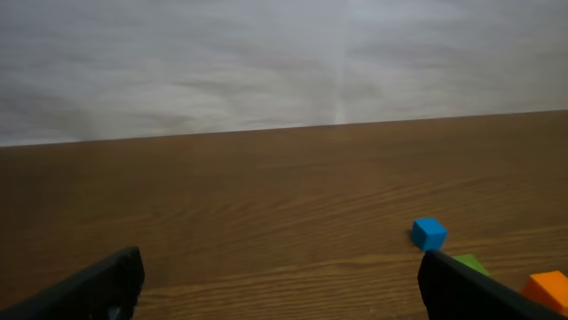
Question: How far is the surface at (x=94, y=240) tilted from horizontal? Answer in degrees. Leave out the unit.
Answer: 0

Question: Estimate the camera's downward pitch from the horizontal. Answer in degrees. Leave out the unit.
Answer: 29

